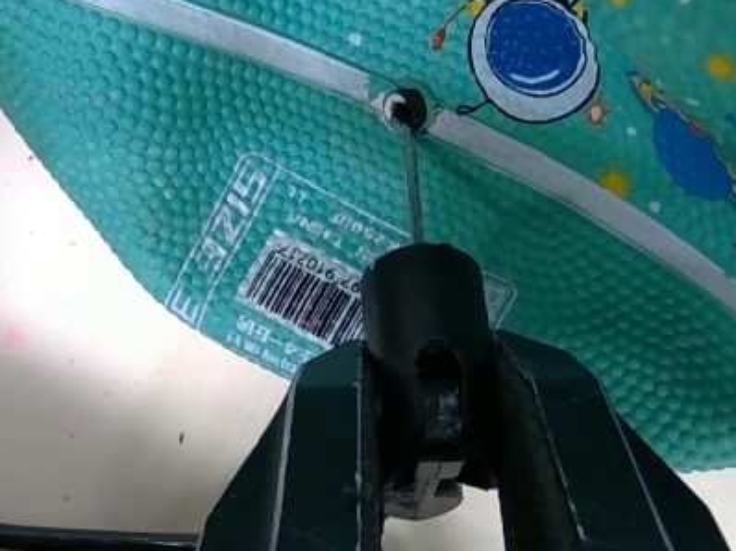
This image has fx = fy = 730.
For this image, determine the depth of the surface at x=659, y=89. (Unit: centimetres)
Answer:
9.0 cm
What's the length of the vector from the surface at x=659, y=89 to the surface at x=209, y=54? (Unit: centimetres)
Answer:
7.1 cm
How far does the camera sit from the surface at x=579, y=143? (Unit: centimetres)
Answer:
11.2 cm
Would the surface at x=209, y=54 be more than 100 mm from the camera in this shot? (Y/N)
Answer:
Y
